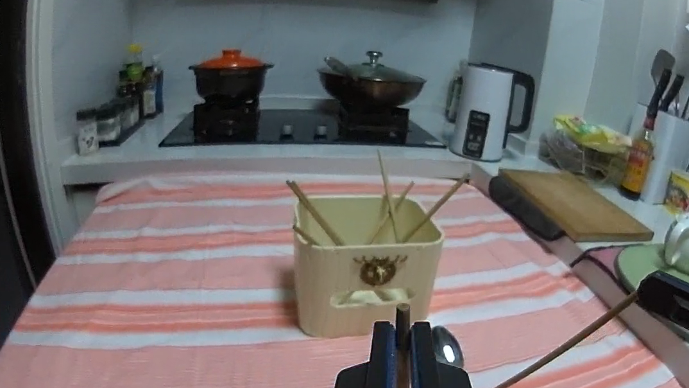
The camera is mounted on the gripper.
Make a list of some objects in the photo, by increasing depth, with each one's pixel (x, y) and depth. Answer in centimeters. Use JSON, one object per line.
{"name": "cream plastic utensil holder", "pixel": [341, 291], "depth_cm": 42.6}
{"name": "wooden cutting board", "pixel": [566, 198], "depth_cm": 76.4}
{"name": "sauce bottle", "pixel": [641, 155], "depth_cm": 86.2}
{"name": "black pot with orange lid", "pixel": [232, 76], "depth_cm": 94.5}
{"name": "white electric kettle", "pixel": [483, 123], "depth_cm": 94.7}
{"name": "black gas stove", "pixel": [211, 122], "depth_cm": 97.2}

